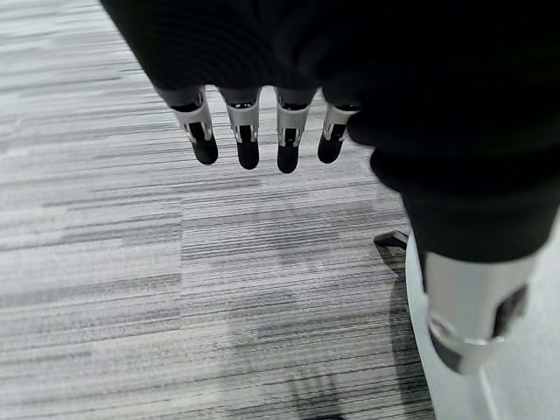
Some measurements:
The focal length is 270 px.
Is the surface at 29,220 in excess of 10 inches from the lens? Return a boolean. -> True
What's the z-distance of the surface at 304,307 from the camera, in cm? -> ~48.7 centimeters.
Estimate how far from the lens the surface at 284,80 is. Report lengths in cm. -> ~6.9 centimeters.
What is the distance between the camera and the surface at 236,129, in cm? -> ~18.7 centimeters.
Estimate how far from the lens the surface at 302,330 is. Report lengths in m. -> ~0.471 meters.
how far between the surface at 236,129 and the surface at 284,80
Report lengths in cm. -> ~12.6 centimeters.
